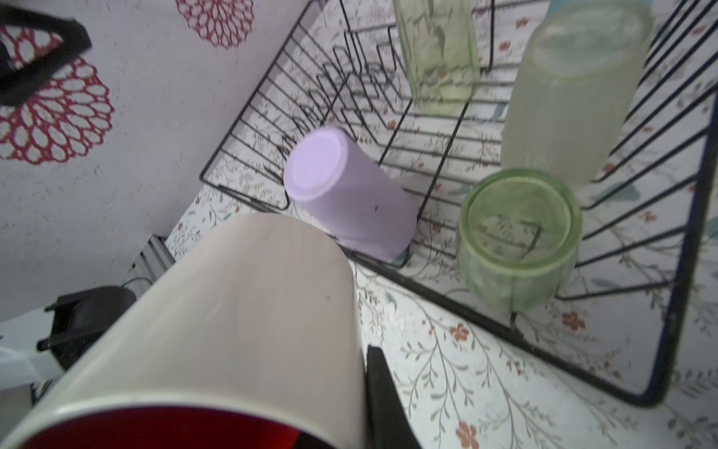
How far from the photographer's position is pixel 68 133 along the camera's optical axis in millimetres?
453

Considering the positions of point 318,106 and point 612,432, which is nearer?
point 612,432

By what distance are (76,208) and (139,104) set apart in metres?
0.227

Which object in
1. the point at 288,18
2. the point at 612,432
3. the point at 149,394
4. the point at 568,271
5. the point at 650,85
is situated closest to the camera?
the point at 149,394

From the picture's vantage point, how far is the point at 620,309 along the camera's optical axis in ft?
0.637

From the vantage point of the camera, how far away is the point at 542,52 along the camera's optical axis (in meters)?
0.153

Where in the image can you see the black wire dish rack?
[485, 318]

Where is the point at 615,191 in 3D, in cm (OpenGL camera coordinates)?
(23.2, 2.3, -22.4)

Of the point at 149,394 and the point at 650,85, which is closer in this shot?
the point at 149,394

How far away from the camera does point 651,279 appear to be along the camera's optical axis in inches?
7.59

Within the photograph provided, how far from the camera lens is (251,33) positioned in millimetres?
616

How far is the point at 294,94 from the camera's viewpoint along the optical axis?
0.549 meters

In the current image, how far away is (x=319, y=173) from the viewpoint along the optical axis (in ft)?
0.588

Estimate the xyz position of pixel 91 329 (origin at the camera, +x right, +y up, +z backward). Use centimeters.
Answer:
(-29.2, -11.5, -27.5)

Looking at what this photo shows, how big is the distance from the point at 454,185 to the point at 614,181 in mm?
138

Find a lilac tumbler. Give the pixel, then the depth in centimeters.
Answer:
(350, 195), 18.2 centimeters

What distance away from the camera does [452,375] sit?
0.226 m

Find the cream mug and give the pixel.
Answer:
[252,311]

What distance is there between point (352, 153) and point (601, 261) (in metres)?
0.225

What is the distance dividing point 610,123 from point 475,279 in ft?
0.407
